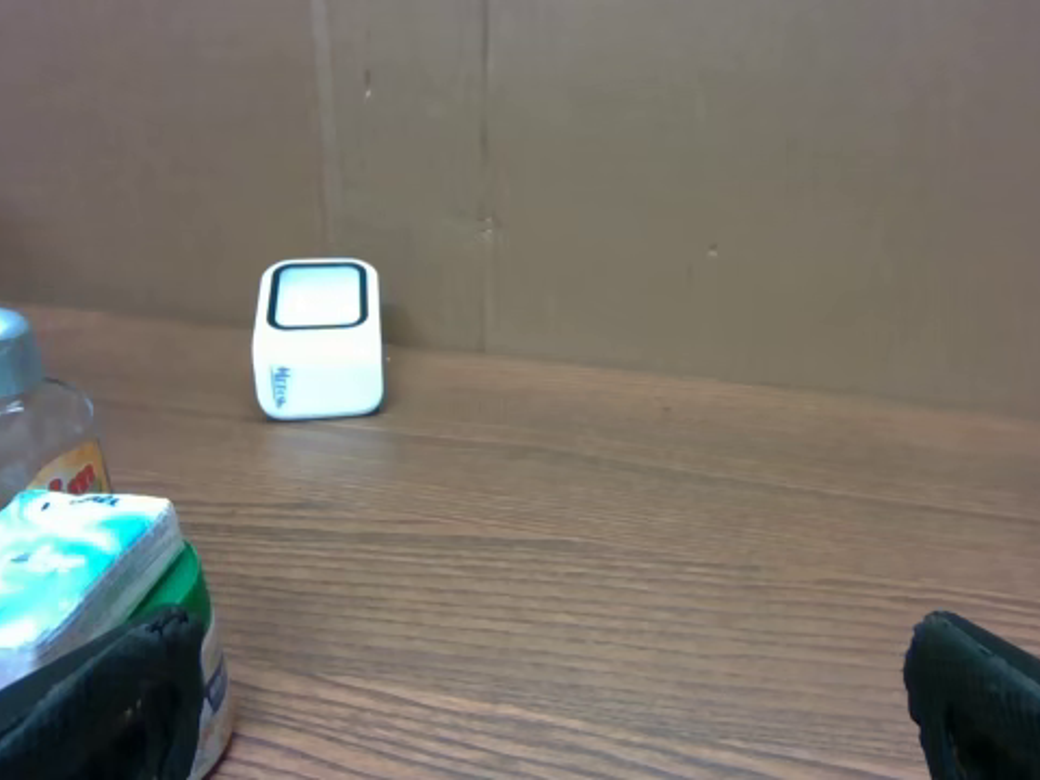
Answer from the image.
<question>Can you tell whether the white barcode scanner is broader than 2 inches?</question>
<answer>Yes.</answer>
<question>Depth to the white barcode scanner, please.</question>
<answer>That's 20.0 inches.</answer>
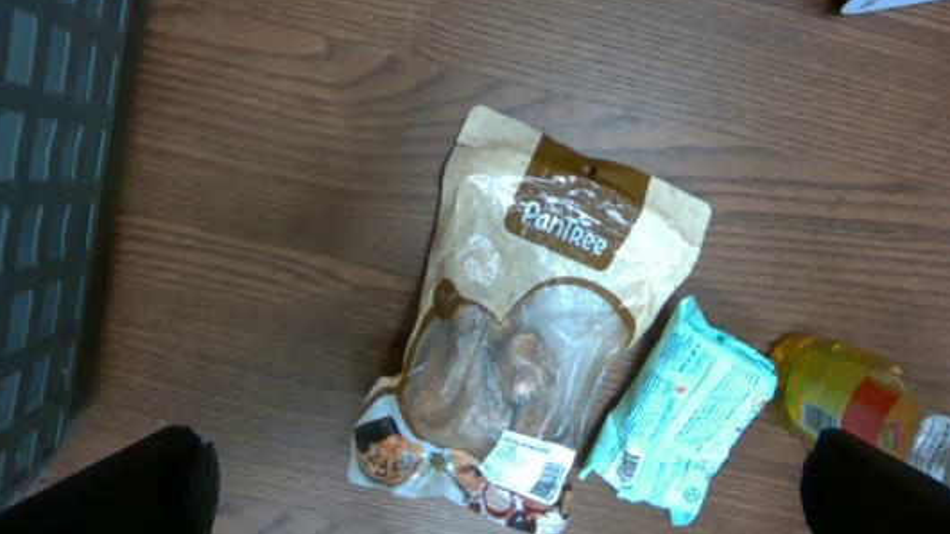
<question>Can you tell whether the teal pouch is broader than 1 inch?</question>
<answer>Yes.</answer>
<question>Depth to the yellow bottle, please.</question>
<answer>That's 9.8 inches.</answer>
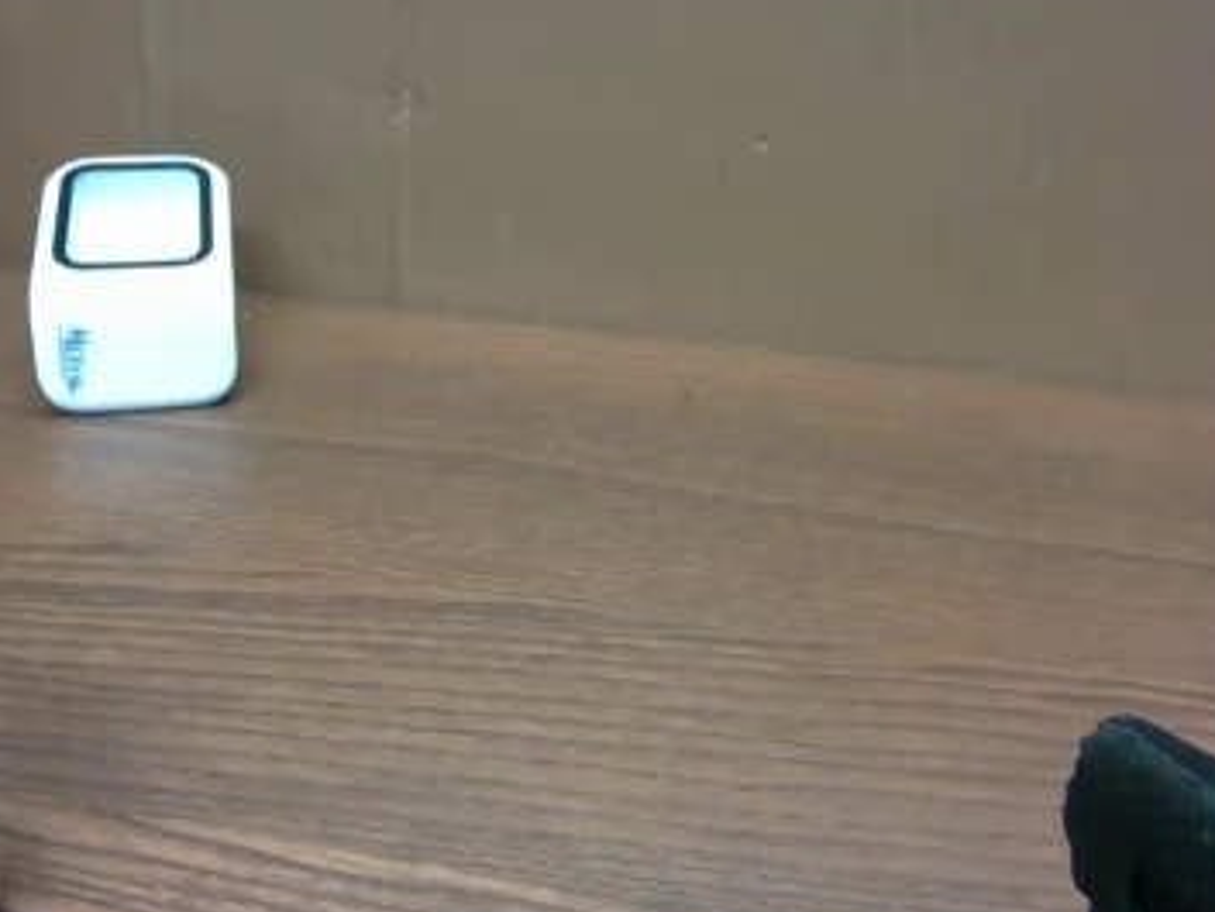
<question>Depth to the white barcode scanner, please.</question>
<answer>That's 20.0 inches.</answer>
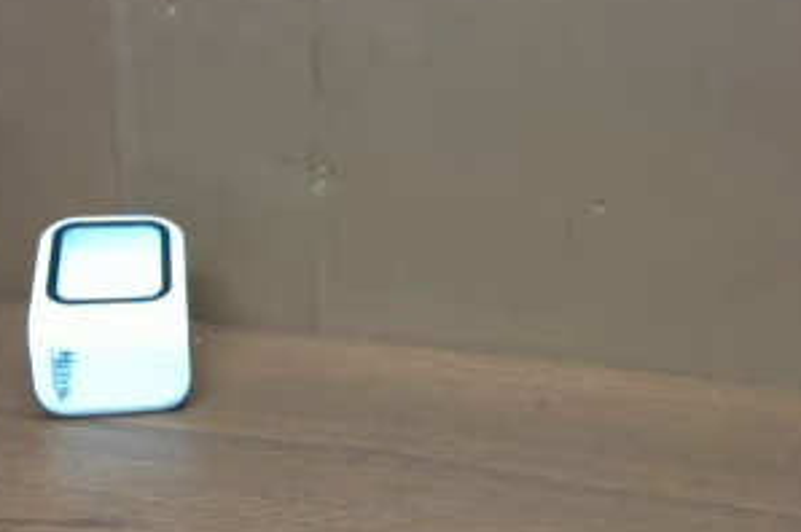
<question>Depth to the white barcode scanner, please.</question>
<answer>That's 19.9 inches.</answer>
